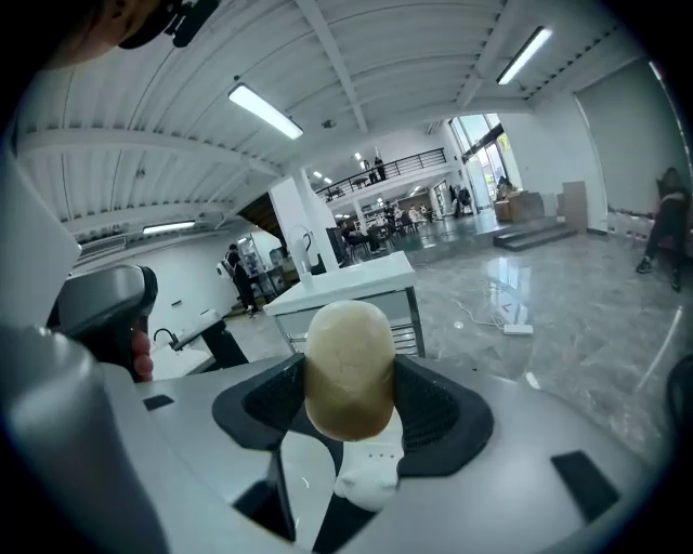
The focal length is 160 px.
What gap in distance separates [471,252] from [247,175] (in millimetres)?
4682

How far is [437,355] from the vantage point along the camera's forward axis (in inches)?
41.24

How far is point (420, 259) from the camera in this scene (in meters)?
3.023

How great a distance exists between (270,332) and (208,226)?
3822mm

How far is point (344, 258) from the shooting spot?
4.217 meters

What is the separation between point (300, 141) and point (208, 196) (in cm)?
225.2

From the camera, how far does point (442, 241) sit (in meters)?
2.986

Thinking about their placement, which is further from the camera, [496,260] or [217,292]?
[217,292]

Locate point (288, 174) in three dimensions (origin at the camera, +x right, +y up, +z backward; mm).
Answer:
(-1218, 2105, -2969)

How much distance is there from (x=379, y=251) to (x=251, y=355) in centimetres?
349.6

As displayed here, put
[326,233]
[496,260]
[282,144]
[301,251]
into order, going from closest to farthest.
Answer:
[496,260] < [282,144] < [326,233] < [301,251]

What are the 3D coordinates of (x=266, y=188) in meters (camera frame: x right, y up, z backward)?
(-1.796, 1.954, -3.189)

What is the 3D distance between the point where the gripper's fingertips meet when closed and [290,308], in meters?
0.668

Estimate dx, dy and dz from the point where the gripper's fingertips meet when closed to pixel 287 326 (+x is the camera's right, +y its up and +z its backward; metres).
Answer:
(-0.292, -0.198, -0.666)

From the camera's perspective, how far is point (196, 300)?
137.20 inches

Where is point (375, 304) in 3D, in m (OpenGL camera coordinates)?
(0.107, -0.110, -0.622)

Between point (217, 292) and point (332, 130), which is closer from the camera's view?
point (332, 130)

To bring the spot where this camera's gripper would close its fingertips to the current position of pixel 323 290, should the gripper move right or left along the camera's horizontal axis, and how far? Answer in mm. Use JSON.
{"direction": "left", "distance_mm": 96}

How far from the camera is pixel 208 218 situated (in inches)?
129.21

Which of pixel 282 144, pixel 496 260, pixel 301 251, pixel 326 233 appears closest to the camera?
pixel 496 260

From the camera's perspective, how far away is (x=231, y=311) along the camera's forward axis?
442.2 cm

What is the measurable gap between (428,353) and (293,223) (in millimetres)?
3757

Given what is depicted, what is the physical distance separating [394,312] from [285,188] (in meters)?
4.060

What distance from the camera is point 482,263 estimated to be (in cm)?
208.2

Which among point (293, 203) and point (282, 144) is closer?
point (282, 144)

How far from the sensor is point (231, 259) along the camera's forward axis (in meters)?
3.172

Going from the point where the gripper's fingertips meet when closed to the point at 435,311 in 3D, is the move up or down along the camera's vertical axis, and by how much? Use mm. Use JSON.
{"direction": "down", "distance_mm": 310}
